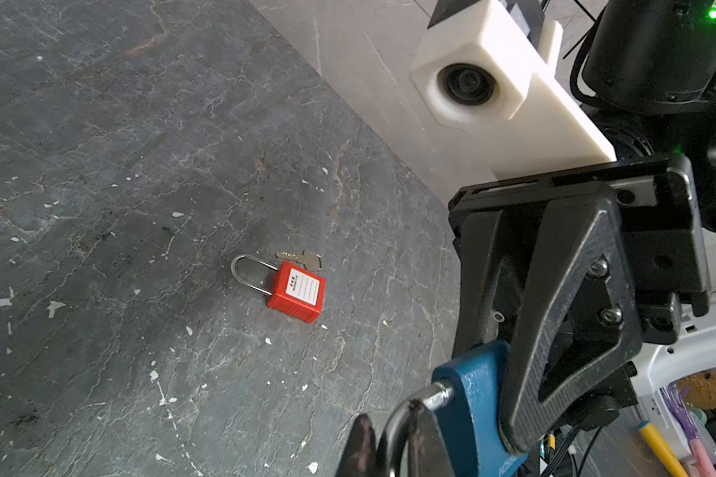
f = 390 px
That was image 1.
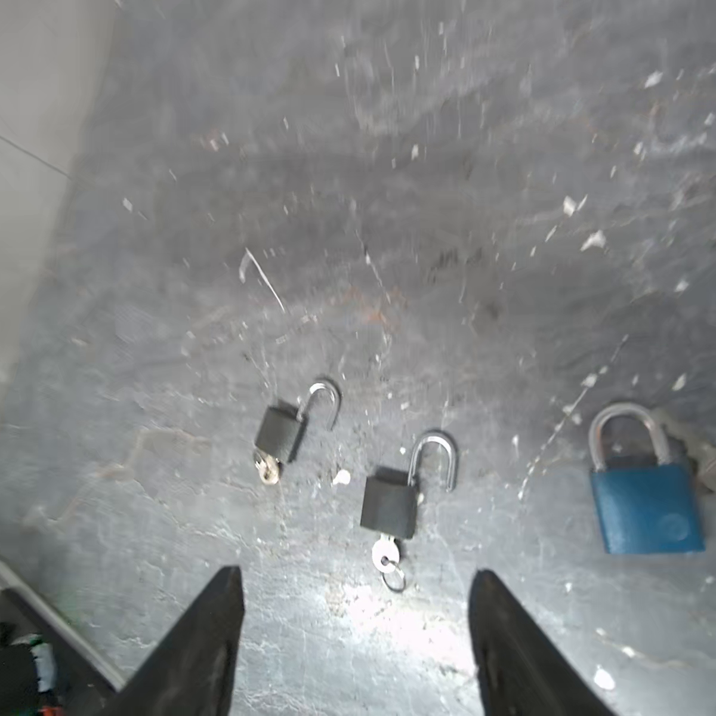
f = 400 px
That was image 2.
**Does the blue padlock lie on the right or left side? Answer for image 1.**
Right.

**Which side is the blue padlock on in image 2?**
Right.

